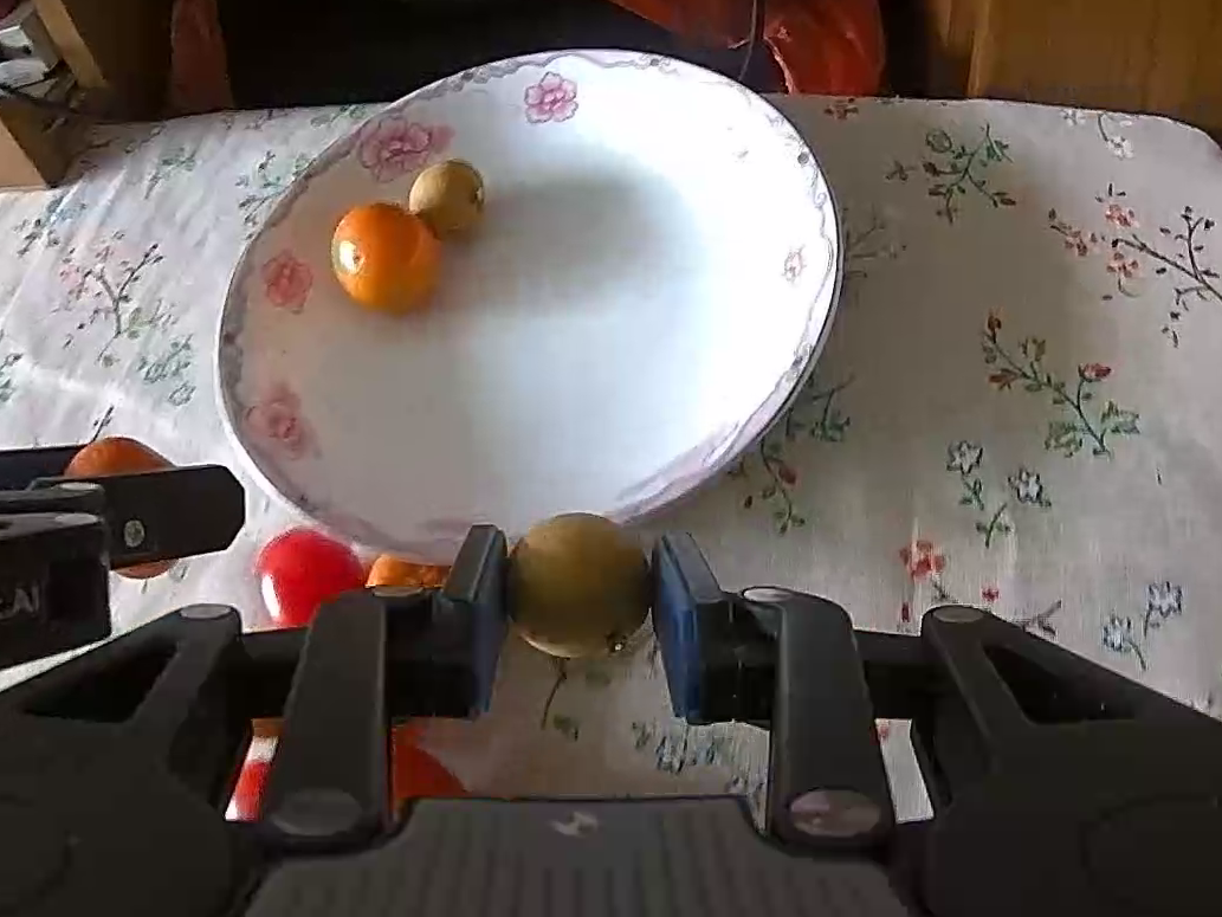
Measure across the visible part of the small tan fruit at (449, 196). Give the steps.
Actual span ≈ 2.5 cm
Edges: (422, 171), (477, 222)
Span in pixels = sqrt((477 - 422)^2 + (222 - 171)^2) = 75 px
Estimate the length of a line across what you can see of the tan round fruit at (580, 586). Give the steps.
Actual span ≈ 2.3 cm
Edges: (580, 515), (580, 658)
Span in pixels = 658 - 515 = 143 px
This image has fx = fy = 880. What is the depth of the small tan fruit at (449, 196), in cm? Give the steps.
Distance = focal length * actual span / span in pixels = 880 * 2.5 / 75 = 29.3 cm
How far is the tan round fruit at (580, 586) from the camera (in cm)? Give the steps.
Distance = focal length * actual span / span in pixels = 880 * 2.3 / 143 = 14.2 cm
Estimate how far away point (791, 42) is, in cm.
37.0
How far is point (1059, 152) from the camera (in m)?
0.263
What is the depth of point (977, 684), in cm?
7.2
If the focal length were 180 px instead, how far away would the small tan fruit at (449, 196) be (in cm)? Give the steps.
Distance = focal length * actual span / span in pixels = 180 * 2.5 / 75 = 6.0 cm
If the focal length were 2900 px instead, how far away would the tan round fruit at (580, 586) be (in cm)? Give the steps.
Distance = focal length * actual span / span in pixels = 2900 * 2.3 / 143 = 46.6 cm
